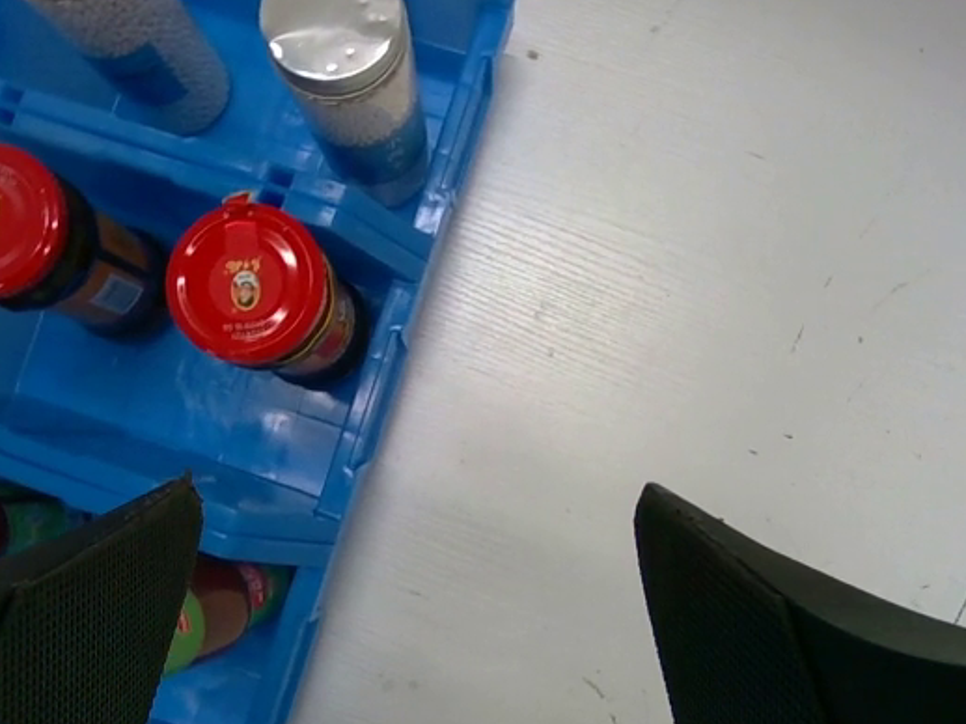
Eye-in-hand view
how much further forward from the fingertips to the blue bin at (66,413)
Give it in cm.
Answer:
18.7 centimeters.
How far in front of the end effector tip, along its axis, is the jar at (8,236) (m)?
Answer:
0.166 meters.
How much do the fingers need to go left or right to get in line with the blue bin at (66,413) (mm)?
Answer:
218 millimeters to the left.
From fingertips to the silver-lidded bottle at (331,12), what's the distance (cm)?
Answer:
22.4 centimeters.
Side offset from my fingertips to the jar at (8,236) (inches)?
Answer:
7.0 inches to the left.
